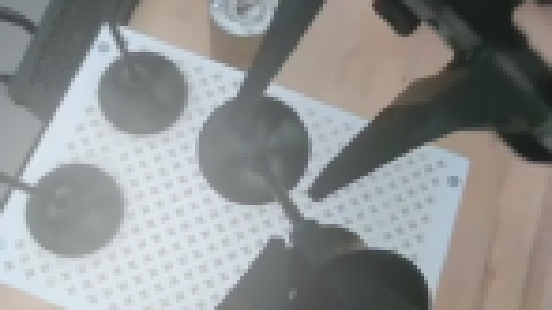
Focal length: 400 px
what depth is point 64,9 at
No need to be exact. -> 31 inches
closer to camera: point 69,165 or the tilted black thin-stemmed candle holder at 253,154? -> the tilted black thin-stemmed candle holder at 253,154
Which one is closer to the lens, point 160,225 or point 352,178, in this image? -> point 352,178
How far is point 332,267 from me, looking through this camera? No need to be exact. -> 3 inches
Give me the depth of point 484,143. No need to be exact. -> 19 inches
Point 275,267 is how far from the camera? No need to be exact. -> 3 inches
